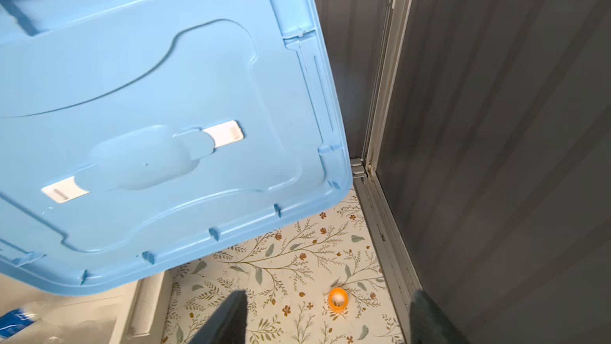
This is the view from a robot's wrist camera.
What's the horizontal offset of the blue lid at (155, 135) from the tool tip in this view in cm? Reply in plain English. Roughly 13.3 centimeters to the left for the blue lid at (155, 135).
By how much should the gripper move forward to bring its tips level with the blue lid at (155, 135) in cm? Reply in plain English. 13.0 centimeters.
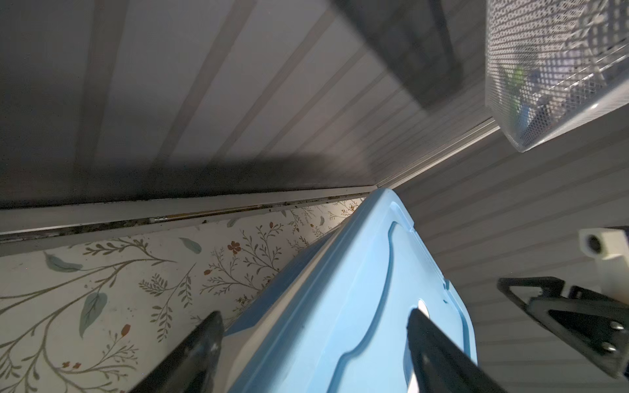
What's the horizontal offset of the blue lid at (333, 346) from the tool tip in this view in cm? Reply in plain English. Roughly 1.3 centimeters to the right for the blue lid at (333, 346).
By how much should the gripper move forward to bring its tips level with the blue lid at (333, 346) in cm? Reply in plain English. 2.5 centimeters.
